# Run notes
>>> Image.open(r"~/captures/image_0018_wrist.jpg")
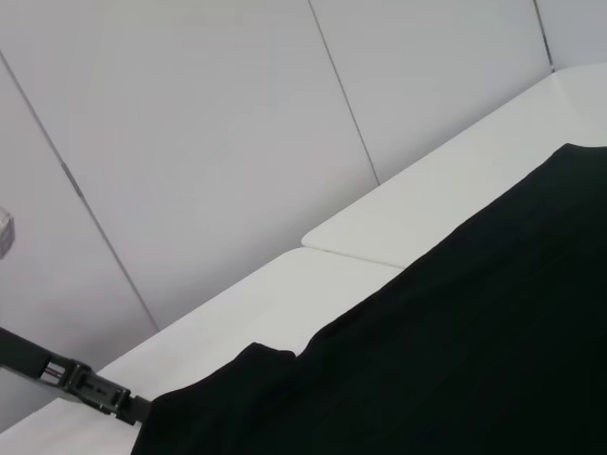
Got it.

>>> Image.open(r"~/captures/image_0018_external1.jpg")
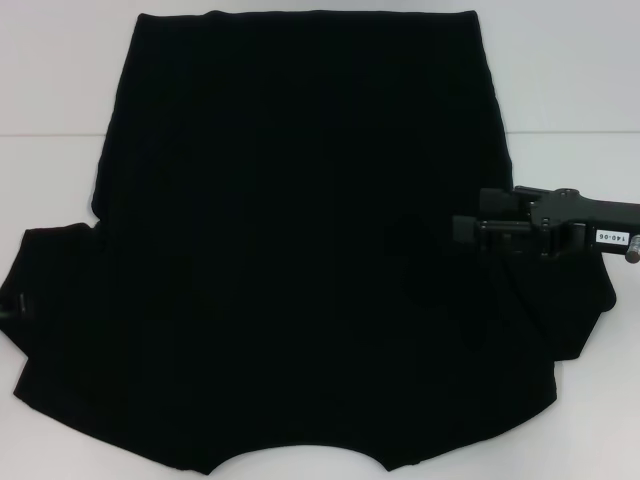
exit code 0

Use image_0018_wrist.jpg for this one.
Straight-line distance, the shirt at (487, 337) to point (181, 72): 20.1 inches.
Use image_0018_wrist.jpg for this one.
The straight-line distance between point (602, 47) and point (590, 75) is 2.0 inches.
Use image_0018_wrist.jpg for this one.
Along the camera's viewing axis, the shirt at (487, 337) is 19.9 inches out.
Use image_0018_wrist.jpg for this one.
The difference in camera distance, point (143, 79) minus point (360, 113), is -6.1 inches.
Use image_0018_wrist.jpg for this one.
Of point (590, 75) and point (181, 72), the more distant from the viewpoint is point (590, 75).
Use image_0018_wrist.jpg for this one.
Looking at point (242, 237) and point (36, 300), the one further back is point (242, 237).
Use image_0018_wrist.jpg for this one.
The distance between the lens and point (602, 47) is 39.9 inches.
